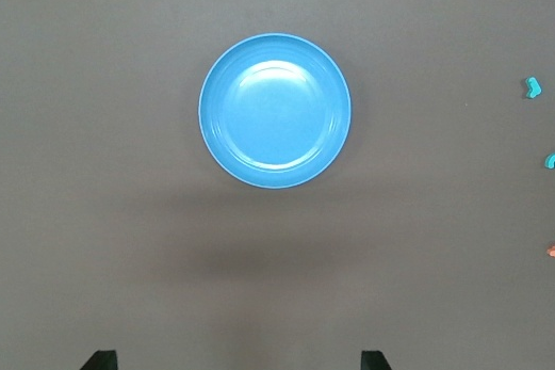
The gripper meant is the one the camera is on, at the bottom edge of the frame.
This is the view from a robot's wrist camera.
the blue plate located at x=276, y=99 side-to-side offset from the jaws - 0.023 m right
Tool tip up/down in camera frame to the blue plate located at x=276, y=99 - up
